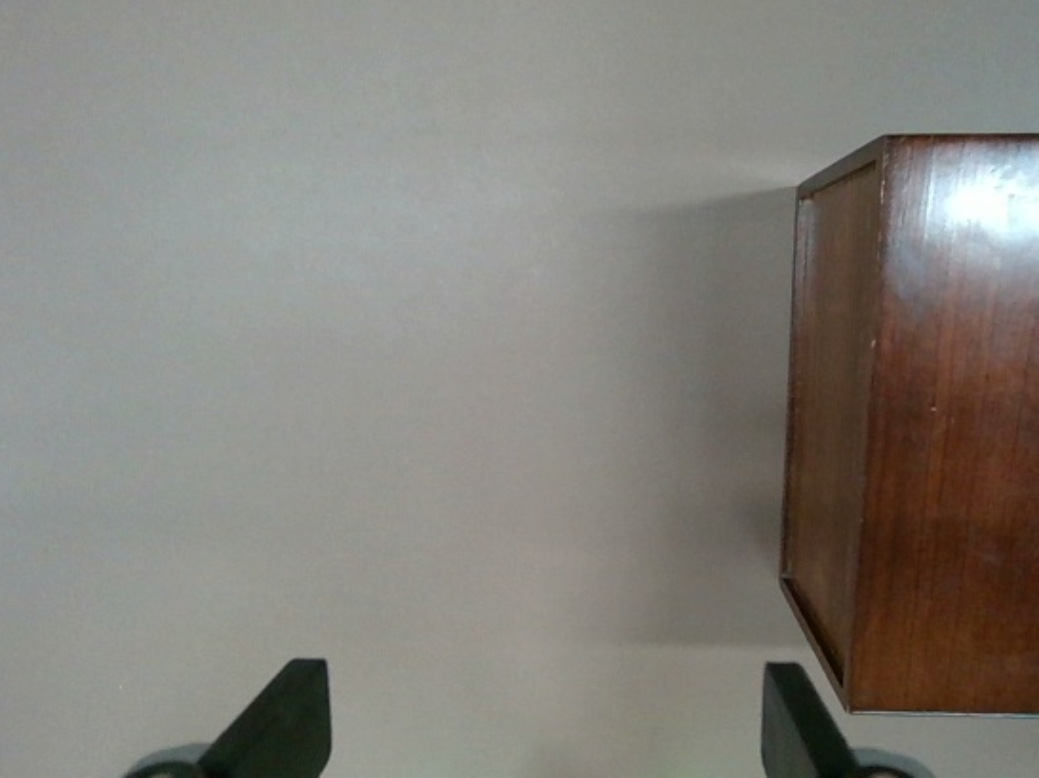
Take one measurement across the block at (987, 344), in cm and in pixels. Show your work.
True span ~ 33.8 cm
Edges: (987, 136), (987, 712)
Span in the image = 712 - 136 = 576 px
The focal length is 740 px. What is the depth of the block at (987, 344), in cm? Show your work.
Distance from the camera = focal length * true span / span in the image = 740 * 33.8 / 576 = 43.4 cm
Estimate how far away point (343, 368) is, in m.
0.65
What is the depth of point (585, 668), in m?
0.69
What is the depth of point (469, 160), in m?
0.61
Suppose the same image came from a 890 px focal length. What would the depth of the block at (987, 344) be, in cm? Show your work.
Distance from the camera = focal length * true span / span in the image = 890 * 33.8 / 576 = 52.2 cm
